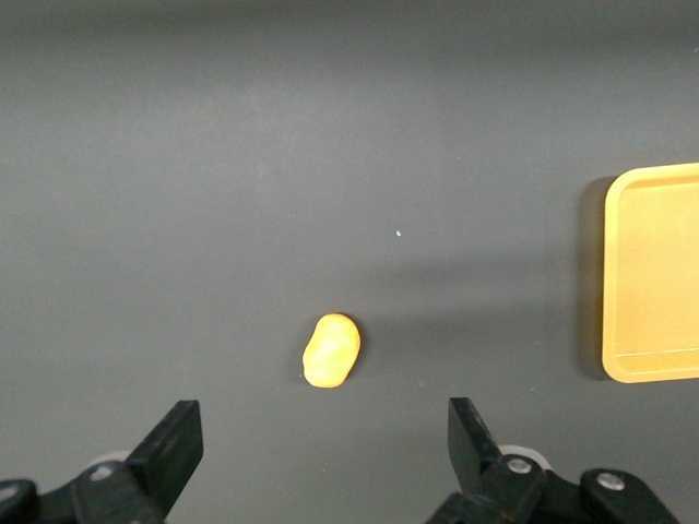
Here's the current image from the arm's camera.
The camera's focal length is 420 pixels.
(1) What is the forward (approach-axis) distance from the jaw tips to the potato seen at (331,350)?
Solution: About 13.0 in along the axis.
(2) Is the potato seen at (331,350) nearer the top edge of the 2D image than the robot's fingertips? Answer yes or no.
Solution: Yes.
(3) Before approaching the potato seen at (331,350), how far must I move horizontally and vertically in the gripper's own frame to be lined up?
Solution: Shift 0.6 in to the left and 2.6 in down.
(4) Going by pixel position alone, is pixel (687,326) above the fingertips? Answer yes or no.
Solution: Yes.
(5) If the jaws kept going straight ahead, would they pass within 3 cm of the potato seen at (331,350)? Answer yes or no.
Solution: no
